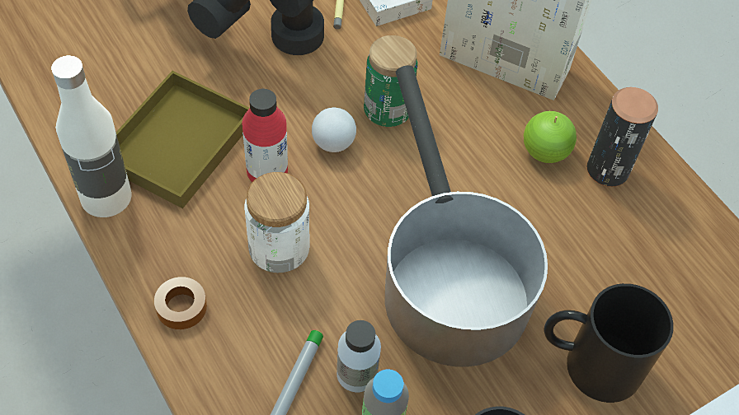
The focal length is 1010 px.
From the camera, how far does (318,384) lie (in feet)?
3.549

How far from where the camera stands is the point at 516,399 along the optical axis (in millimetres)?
1083

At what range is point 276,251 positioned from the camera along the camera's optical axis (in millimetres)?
1110

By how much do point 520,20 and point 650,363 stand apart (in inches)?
17.97

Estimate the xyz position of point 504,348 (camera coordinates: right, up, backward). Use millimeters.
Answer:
(146, -153, -1094)

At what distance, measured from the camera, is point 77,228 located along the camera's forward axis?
1179mm

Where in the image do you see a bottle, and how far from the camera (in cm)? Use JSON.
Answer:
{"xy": [89, 142], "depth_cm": 107.0}

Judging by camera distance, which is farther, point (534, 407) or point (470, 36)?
point (470, 36)

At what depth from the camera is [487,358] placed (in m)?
1.094

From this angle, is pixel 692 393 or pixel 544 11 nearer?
pixel 692 393

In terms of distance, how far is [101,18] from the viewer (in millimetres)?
1360

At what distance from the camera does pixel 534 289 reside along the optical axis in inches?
43.61

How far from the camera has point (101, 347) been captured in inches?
72.85

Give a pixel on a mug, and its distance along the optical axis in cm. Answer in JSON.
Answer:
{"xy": [625, 330], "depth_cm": 110.8}

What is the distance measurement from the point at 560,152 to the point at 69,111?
57.1cm

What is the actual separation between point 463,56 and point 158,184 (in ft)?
1.427

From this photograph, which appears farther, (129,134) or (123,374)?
(123,374)

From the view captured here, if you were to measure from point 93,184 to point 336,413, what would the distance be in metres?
0.372

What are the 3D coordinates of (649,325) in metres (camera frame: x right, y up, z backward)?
(0.296, -0.125, -1.067)
